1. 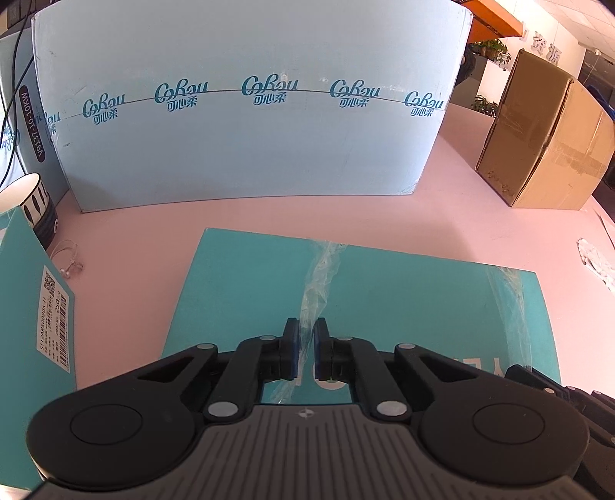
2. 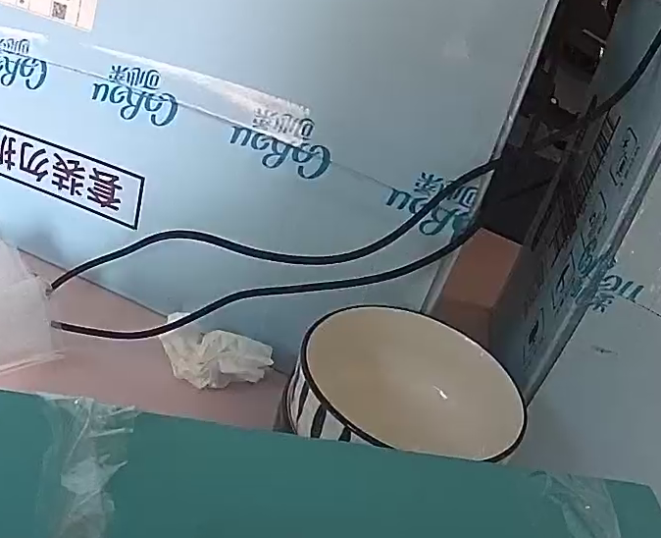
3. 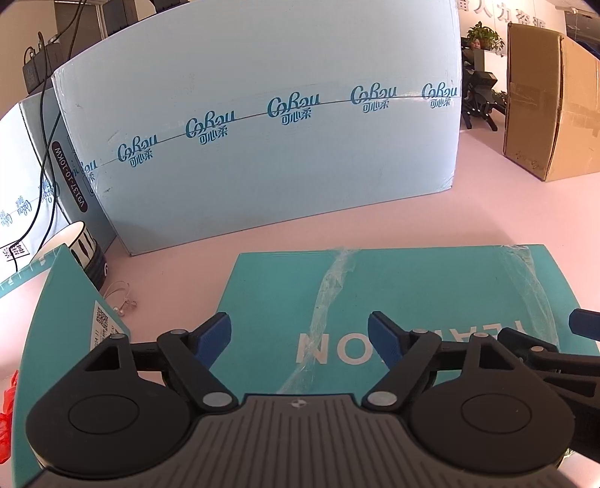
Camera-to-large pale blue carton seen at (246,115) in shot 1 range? 252 mm.
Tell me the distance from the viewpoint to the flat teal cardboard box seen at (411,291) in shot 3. 194 mm.
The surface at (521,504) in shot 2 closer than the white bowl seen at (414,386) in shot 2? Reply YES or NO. YES.
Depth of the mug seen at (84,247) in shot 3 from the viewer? 254 mm.
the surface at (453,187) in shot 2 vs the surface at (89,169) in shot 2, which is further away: The surface at (89,169) in shot 2.
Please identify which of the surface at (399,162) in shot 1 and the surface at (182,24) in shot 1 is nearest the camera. The surface at (182,24) in shot 1.
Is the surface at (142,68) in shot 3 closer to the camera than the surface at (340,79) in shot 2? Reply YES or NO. YES.
